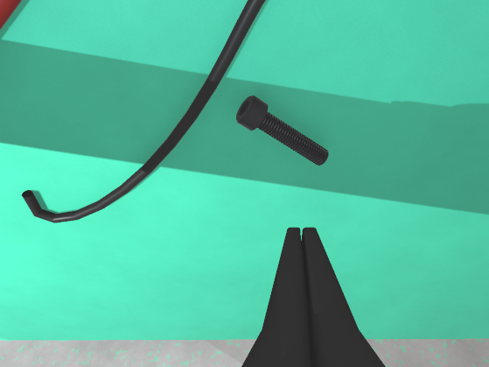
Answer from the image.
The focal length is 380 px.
- the bolt or point (82, 272) nearest fingertips: the bolt
- fingertip-to-point (465, 201) lateral offset: 0.117 m right
- point (481, 21) left/right of gripper: right
